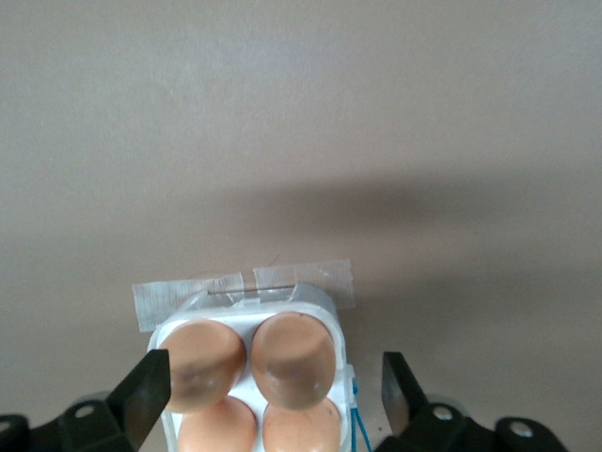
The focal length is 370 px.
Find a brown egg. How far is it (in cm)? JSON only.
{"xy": [208, 355], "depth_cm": 17.7}
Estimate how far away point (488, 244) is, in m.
0.209
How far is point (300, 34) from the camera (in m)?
0.190
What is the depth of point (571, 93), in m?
0.191
